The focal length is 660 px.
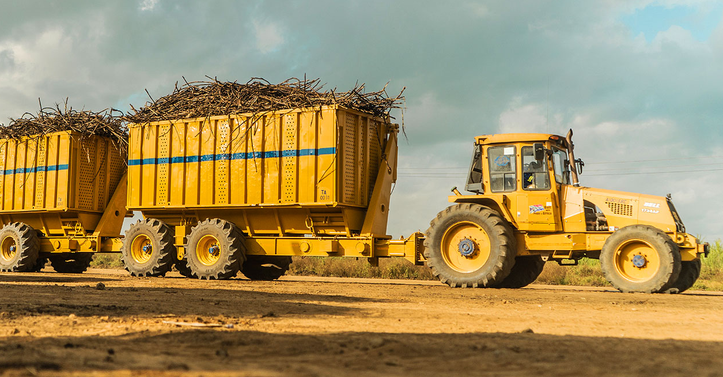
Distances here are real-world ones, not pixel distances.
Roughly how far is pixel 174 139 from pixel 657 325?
40.1 feet

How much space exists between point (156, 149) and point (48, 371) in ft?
42.1

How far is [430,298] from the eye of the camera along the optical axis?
1055cm

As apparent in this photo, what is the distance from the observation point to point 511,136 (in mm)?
13317

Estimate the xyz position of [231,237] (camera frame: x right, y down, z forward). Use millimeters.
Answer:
(-2981, 1119, 15101)

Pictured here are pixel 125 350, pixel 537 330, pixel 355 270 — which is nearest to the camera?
pixel 125 350

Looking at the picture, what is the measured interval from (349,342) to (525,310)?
13.2 feet

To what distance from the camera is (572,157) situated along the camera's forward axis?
44.1 ft

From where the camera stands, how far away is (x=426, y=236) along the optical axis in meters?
13.7

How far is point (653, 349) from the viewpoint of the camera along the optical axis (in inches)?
218

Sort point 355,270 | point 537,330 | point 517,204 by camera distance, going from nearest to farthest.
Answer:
point 537,330 → point 517,204 → point 355,270

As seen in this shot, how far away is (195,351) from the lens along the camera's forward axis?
5.24 metres

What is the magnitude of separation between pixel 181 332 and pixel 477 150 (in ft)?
29.2

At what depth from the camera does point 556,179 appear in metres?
13.1

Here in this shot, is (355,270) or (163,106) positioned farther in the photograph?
(355,270)

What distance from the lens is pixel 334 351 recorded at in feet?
17.2

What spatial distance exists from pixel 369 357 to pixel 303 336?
1.15 meters

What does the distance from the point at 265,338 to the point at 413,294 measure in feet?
19.6

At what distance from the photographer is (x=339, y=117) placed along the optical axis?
560 inches

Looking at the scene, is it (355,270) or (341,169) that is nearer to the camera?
(341,169)

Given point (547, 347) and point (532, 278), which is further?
point (532, 278)

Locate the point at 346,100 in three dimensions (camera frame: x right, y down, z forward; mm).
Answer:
(-333, -1959, 14612)

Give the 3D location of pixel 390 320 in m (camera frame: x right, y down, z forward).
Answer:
(0.33, 1.51, 7.51)
